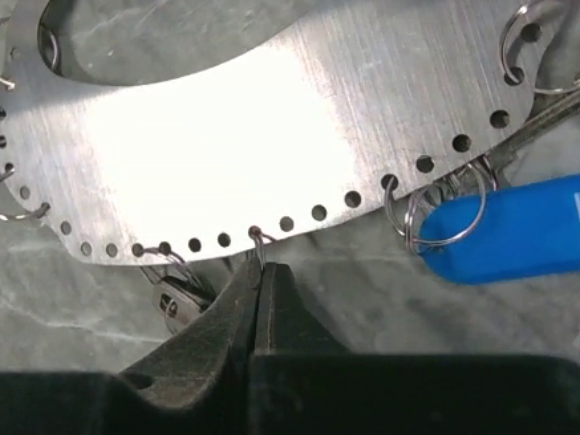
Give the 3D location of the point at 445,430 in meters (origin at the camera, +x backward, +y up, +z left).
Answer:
(-0.032, -0.012, -0.008)

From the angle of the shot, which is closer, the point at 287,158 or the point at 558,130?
the point at 558,130

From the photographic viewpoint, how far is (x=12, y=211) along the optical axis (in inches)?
8.01

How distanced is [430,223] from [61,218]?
11.5 cm

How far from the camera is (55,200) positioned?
7.19 inches

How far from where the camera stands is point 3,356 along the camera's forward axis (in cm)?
22.1

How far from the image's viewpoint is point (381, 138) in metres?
0.140

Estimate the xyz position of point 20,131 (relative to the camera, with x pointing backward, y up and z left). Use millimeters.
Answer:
(-183, 27, 86)

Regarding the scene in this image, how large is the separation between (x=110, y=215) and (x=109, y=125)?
0.027 m

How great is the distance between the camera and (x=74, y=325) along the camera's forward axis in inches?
7.94

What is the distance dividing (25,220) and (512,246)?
0.525 feet

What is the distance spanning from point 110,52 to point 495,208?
0.393 ft

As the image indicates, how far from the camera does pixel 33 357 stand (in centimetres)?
21.4

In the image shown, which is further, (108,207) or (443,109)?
(108,207)

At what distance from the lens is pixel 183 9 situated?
16.1 cm

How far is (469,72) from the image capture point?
0.129 m

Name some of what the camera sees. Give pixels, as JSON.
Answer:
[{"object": "keyring", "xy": [287, 114]}]

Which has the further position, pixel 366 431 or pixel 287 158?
pixel 287 158
